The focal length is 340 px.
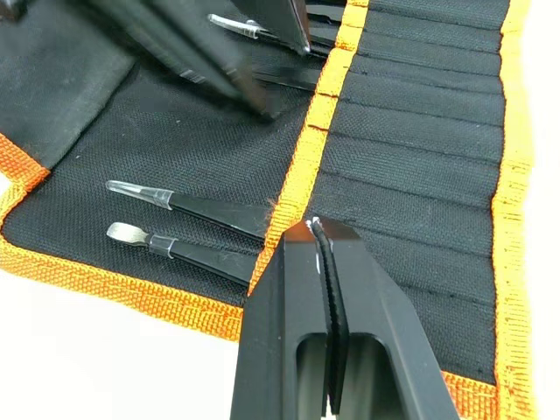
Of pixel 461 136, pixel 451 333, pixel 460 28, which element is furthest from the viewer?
pixel 460 28

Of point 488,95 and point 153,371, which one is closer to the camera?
point 153,371

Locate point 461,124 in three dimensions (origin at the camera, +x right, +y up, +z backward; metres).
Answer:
(0.069, 0.031, -0.128)

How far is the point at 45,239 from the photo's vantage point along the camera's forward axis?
0.363ft

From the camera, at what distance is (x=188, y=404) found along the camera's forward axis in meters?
0.094

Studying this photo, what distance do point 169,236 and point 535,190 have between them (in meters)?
0.120

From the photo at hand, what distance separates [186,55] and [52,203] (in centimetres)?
6.9

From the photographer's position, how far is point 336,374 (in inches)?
2.41

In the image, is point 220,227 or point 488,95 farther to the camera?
point 488,95

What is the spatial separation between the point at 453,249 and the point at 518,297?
0.021 metres

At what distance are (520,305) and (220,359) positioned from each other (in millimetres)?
86

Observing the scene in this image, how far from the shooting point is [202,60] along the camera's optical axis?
115mm

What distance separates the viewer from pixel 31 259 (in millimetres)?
108

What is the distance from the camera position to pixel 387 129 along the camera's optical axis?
12.1 centimetres

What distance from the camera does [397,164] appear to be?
0.114 m

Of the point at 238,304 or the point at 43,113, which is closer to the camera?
the point at 238,304

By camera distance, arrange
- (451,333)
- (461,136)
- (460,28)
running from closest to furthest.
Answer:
(451,333) → (461,136) → (460,28)

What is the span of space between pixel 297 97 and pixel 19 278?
11.7cm

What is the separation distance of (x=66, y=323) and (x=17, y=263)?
0.088ft

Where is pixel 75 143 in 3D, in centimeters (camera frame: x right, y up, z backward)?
(-7.9, 2.5, -13.1)

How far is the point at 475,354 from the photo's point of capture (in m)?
0.088

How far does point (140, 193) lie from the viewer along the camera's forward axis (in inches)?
4.64

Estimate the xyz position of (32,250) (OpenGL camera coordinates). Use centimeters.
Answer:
(-7.9, -1.4, -10.9)
